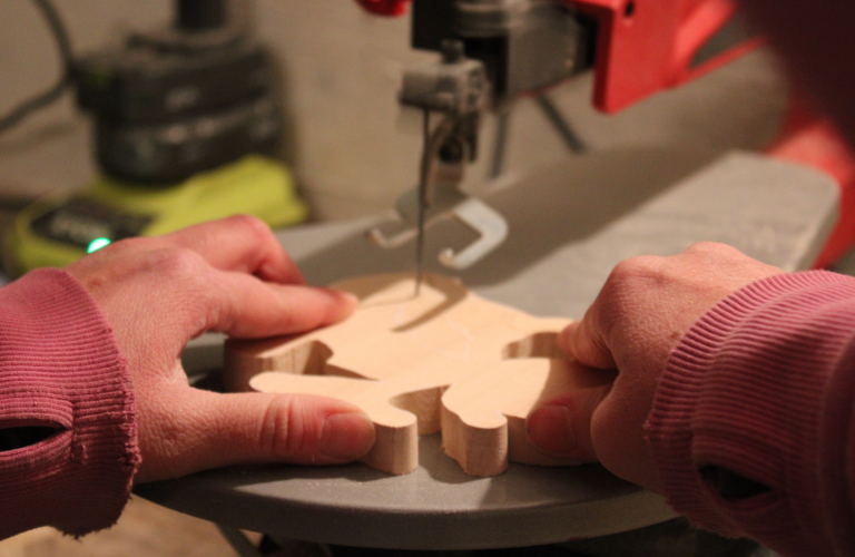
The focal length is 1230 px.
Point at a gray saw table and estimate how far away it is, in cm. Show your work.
Pixel: (536, 284)
Endpoints: (252, 529), (775, 162)
Span in the image = √((775 - 252)² + (529 - 162)²) = 639 px
True span ≈ 24.9 cm
Distance = focal length × true span / span in the image = 1230 × 24.9 / 639 = 47.9 cm
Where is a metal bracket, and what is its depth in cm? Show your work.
Pixel: (445, 212)
Endpoints: (367, 231), (507, 230)
Span in the image = √((507 - 367)² + (231 - 230)²) = 140 px
True span ≈ 5.0 cm
Distance = focal length × true span / span in the image = 1230 × 5.0 / 140 = 43.9 cm
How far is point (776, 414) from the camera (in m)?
0.309
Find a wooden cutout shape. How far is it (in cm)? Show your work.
Pixel: (425, 371)
Endpoints: (228, 348), (609, 381)
Span in the image = √((609 - 228)² + (381 - 348)²) = 382 px
True span ≈ 12.1 cm
Distance = focal length × true span / span in the image = 1230 × 12.1 / 382 = 39.0 cm
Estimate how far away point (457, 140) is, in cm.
43.2
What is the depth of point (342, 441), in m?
0.350
